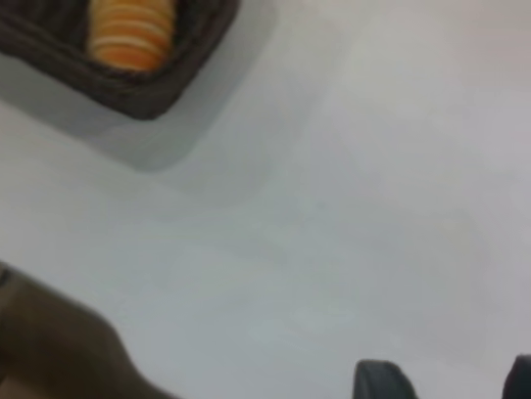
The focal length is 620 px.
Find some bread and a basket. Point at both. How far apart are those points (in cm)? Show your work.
Bread: at (132, 31), depth: about 43.6 cm
Basket: at (43, 33), depth: about 38.6 cm
Offset in the image plane: about 5.3 cm
Depth offset = 43.6 - 38.6 = 5.0 cm
Straight-line distance = sqrt(offset in the image plane^2 + depth offset^2) = sqrt(5.3^2 + 5.0^2) = 7.3 cm
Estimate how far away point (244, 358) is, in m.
0.413
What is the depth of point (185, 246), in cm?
44.3
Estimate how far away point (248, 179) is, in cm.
46.3
